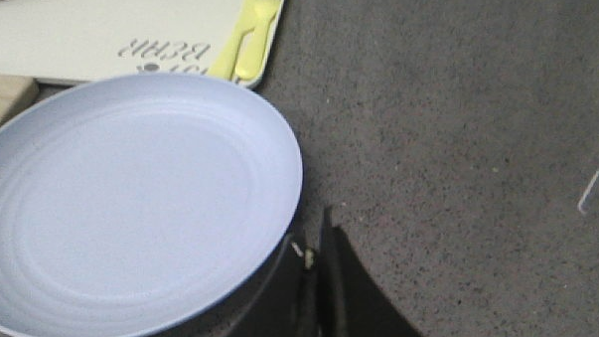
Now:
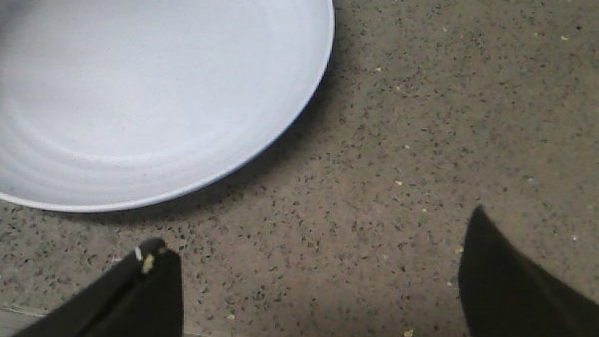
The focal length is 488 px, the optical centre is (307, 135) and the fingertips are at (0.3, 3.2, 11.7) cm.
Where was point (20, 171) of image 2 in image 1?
[33, 313]
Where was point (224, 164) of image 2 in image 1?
[212, 295]
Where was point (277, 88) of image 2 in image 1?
[258, 225]
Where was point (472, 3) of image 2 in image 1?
[417, 145]
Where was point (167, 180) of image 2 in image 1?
[163, 313]
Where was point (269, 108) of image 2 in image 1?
[251, 243]
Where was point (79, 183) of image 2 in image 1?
[86, 321]
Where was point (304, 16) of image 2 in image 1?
[278, 163]
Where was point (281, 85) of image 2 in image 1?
[261, 222]
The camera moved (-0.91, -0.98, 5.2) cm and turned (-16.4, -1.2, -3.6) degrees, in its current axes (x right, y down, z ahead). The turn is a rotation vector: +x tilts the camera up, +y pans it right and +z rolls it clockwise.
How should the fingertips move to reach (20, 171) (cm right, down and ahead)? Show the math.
Match in image 1: (33, 313)
Lens distortion: small
Without the rotation = (33, 313) rotated by (16.4, 1.2, 3.6) degrees = (55, 149)
Disparity in x = 55 - 20 = 35 px
Pixels from centre = 55 - 307 = -252 px
Depth = (focal length * move right - pixels from centre * move ahead) / disparity = (488 * (-0.91) - (-252) * 5.2) / 35 = (-444.08 - (-1310.4)) / 35 = 866.32 / 35 = 24.8 cm
Right of the camera = (x - centre x) * depth / focal length = (20 - 307) * 24.8 / 488 = -14.6 cm
Down from the camera = (y - centre y) * depth / focal length = (171 - 135) * 24.8 / 488 = 1.8 cm
Offset = (right, down, depth) - fingertips = (-14.6, 1.8, 24.8) - (0.3, 3.2, 11.7) = (-14.9, -1.4, 13.1) cm
Between the fingers? no
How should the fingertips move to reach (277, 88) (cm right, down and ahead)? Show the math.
Match in image 1: (258, 225)
Lens distortion: small
Without the rotation = (258, 225) rotated by (16.4, 1.2, 3.6) degrees = (268, 81)
Disparity in x = 268 - 277 = -9 px, too small to triangulate
Depth ~ 26.9 cm
Right of the camera = (x - centre x) * depth / focal length = (277 - 307) * 26.9 / 488 = -1.7 cm
Down from the camera = (y - centre y) * depth / focal length = (88 - 135) * 26.9 / 488 = -2.6 cm
Offset = (right, down, depth) - fingertips = (-1.7, -2.6, 26.9) - (0.3, 3.2, 11.7) = (-2.0, -5.8, 15.2) cm
Between the fingers? no
